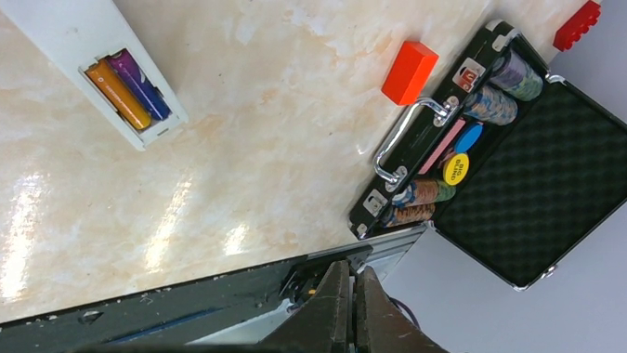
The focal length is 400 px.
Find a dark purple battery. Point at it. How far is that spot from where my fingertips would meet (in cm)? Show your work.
Where the fingertips would meet: at (351, 275), depth ≈ 14.9 cm
Dark purple battery: at (122, 60), depth ≈ 18.5 cm
Forward = object depth − fingertip depth = 18.5 − 14.9 = 3.6 cm
Right of the fingertips ≈ -10.6 cm
Down from the fingertips ≈ -9.5 cm
Distance = √(forward² + right² + down²) = √(3.6² + (-10.6)² + (-9.5)²) = 14.7 cm
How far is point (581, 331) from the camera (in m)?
0.720
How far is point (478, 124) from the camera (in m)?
0.553
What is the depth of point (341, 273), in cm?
13.2
